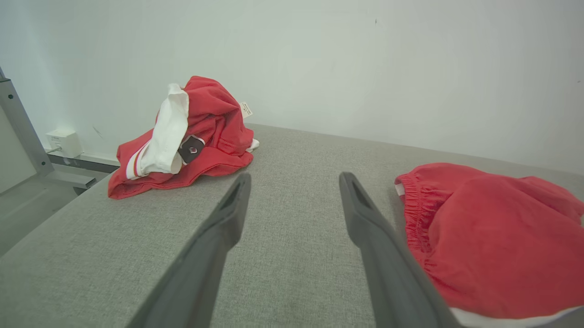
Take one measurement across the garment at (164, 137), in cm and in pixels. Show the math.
True size ≈ 16.9 cm
Opposite edges: (117, 151), (242, 116)
Size in pixels = √((242 - 117)² + (151 - 116)²) = 130 px
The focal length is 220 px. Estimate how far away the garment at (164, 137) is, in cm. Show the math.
Depth = focal length × true size / size in pixels = 220 × 16.9 / 130 = 28.6 cm
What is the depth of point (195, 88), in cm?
30.5
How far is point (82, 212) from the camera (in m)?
0.253
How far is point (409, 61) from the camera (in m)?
0.550
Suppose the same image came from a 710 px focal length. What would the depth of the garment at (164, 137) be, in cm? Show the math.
Depth = focal length × true size / size in pixels = 710 × 16.9 / 130 = 92.3 cm
